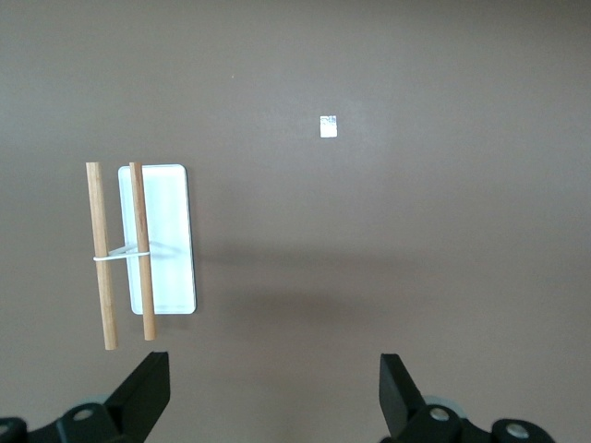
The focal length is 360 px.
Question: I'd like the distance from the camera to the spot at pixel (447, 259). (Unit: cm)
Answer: 55.0 cm.

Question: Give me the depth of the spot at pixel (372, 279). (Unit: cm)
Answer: 56.0 cm.

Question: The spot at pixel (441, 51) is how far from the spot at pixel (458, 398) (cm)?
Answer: 54.0 cm.

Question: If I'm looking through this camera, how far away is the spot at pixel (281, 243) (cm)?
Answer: 56.0 cm.

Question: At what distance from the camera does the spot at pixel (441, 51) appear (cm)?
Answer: 51.1 cm.

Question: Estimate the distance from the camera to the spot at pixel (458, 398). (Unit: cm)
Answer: 57.9 cm.

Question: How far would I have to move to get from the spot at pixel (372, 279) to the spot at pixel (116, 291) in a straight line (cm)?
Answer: 41.5 cm.

